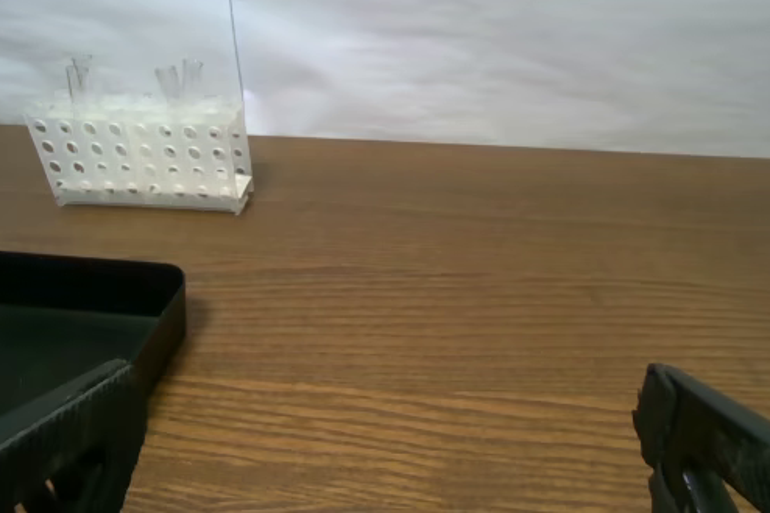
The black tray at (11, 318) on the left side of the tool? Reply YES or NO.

YES

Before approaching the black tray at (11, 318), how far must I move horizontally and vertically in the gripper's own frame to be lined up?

left: 26.4 cm and down: 14.1 cm

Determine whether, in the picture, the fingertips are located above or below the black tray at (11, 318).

below

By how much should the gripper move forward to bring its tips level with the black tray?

roughly 20.2 cm

